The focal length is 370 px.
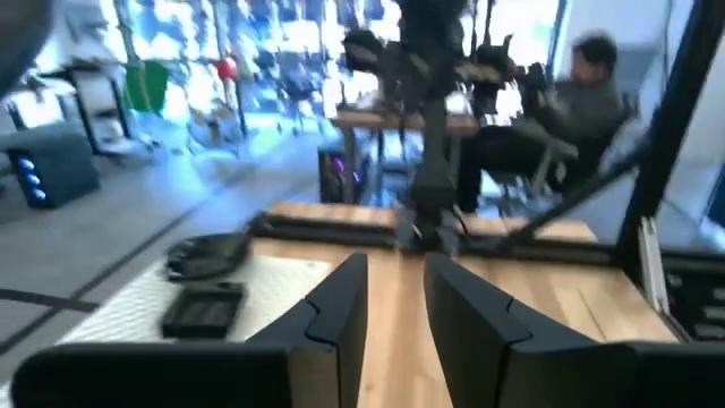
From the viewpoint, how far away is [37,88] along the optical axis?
3.42 m

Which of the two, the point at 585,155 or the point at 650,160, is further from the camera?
the point at 585,155

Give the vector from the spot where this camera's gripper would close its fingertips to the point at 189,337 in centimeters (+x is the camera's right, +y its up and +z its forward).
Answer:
(-16.5, -9.5, 21.2)

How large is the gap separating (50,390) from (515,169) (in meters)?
2.40

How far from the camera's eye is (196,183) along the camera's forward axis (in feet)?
11.33

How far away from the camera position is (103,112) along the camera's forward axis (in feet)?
13.43

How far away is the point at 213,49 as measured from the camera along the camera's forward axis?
4.41 metres

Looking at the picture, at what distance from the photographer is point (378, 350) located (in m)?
0.51

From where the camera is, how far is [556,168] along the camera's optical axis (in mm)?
2137

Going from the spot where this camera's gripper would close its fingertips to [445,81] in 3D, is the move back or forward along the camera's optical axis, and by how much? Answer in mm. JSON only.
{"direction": "forward", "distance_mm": 276}

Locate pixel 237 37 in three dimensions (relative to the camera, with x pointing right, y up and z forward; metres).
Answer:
(-1.541, 2.045, 4.398)

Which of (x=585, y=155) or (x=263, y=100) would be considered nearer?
(x=585, y=155)

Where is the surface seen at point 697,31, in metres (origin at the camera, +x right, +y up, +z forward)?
(0.457, 0.243, 0.501)

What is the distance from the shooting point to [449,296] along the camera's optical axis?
84 millimetres

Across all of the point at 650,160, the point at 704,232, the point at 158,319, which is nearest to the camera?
the point at 158,319

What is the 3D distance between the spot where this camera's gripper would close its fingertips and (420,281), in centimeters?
55.5

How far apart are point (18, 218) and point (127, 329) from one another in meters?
3.37

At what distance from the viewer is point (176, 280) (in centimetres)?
38.8

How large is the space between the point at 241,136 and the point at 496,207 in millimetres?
3373

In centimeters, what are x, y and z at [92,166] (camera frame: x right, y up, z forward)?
(-238.8, 36.4, 317.9)

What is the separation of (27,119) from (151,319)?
4293 mm

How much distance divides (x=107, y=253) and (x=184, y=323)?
97.60 inches

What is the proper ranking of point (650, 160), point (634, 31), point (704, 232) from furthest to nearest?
point (634, 31), point (704, 232), point (650, 160)

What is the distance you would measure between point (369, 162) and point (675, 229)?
2266 millimetres

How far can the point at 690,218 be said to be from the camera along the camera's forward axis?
2.62 m

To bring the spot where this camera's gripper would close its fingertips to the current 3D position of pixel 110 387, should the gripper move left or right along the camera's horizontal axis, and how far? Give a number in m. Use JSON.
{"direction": "left", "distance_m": 0.035}

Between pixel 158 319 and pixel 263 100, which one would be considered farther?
pixel 263 100
